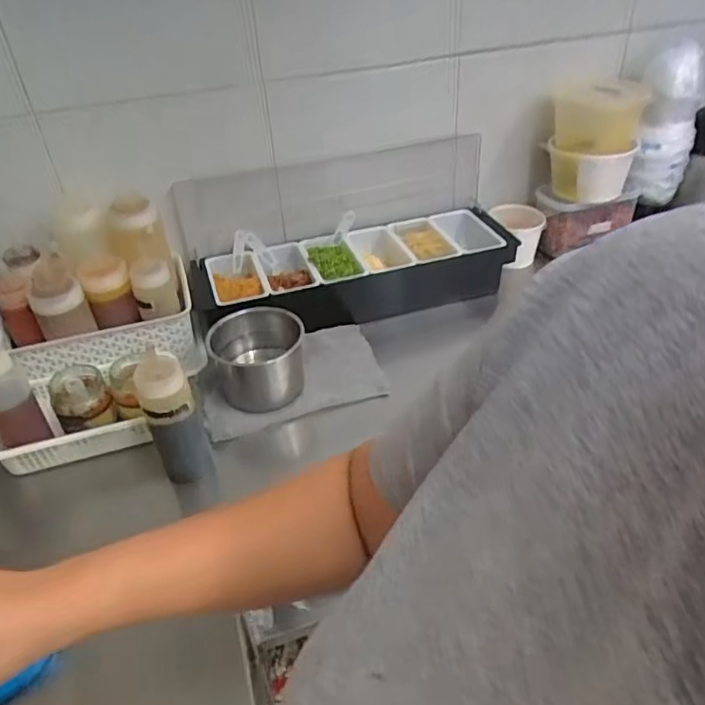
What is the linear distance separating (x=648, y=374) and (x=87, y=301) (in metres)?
0.70

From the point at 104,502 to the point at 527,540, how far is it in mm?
679

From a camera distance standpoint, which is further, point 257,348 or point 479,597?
point 257,348

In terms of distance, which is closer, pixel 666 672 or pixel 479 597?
pixel 666 672

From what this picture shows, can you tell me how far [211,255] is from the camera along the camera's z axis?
3.102 feet

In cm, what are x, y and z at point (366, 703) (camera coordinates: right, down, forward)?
(0.5, 12.5, 21.3)

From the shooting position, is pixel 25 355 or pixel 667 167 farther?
pixel 667 167

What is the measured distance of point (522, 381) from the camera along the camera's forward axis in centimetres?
24.3

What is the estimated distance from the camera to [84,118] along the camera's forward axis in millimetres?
986

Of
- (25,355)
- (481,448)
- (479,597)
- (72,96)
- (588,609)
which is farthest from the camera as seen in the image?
(72,96)

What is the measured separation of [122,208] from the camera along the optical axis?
0.76 m

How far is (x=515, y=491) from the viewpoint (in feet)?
0.74

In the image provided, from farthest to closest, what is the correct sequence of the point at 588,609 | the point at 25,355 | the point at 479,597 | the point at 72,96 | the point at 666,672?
the point at 72,96, the point at 25,355, the point at 479,597, the point at 588,609, the point at 666,672

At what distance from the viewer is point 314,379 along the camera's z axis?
803mm

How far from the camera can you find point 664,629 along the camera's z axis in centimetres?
15.7

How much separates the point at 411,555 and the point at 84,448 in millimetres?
571

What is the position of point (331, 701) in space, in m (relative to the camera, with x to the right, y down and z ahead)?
(-0.008, 0.131, 0.225)

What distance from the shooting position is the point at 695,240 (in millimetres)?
223

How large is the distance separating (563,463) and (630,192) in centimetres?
90.4

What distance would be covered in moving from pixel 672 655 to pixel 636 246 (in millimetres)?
147

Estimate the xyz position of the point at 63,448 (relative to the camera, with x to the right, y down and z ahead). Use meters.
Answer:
(-0.335, 0.112, 0.694)

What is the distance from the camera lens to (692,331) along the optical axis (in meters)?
0.21

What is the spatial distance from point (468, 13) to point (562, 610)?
32.74 inches
